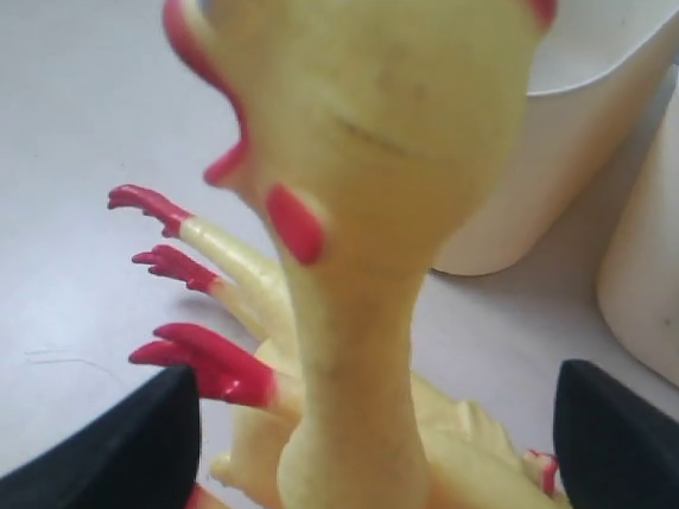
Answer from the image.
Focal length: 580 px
How far are the tips of the gripper jaws from the yellow rubber chicken near (378, 100)? Measure in cm. -> It measures 6.7 centimetres.
